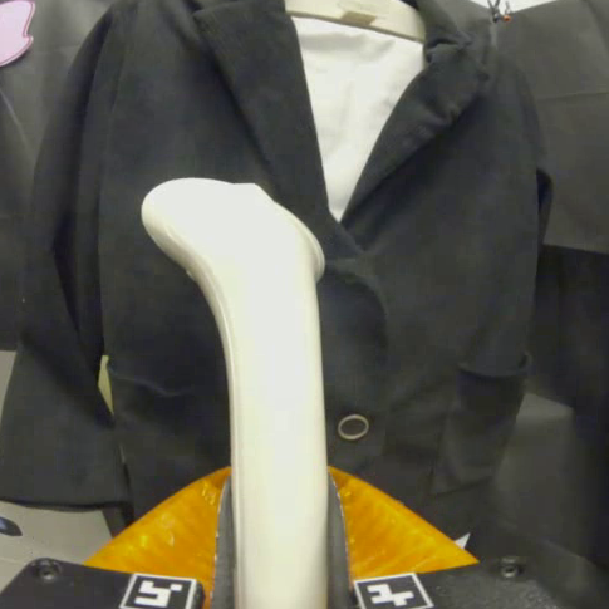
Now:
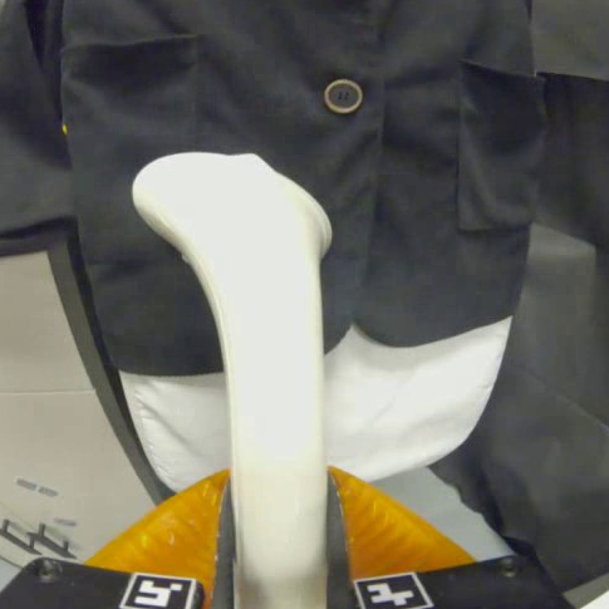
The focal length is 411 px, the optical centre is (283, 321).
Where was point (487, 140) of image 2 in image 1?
[470, 419]
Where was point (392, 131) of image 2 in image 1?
[388, 434]
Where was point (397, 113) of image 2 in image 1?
[395, 420]
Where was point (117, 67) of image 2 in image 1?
[162, 395]
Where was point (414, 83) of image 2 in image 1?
[415, 390]
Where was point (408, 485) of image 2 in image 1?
out of view
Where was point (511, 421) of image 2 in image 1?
hidden
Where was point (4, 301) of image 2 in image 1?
[52, 518]
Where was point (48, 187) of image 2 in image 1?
[95, 454]
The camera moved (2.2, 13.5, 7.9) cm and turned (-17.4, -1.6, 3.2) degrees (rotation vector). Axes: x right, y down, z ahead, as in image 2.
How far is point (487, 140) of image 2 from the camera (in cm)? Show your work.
In image 1: (470, 419)
Lens distortion: too large to triangulate
Depth: about 23.8 cm
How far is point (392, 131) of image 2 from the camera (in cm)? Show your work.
In image 1: (388, 434)
Lens distortion: too large to triangulate
Depth: about 22.2 cm
